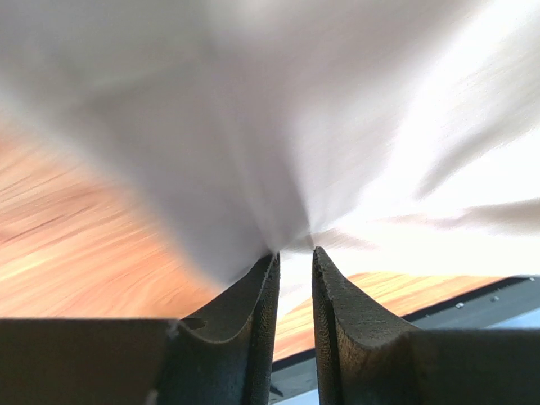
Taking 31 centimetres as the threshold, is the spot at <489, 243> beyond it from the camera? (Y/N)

N.

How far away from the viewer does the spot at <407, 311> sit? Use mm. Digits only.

316

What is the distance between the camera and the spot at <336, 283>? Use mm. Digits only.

101

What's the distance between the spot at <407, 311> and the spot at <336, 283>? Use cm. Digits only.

25.0

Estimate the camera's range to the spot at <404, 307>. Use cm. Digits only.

30.2

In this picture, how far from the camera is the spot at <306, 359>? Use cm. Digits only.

35.3

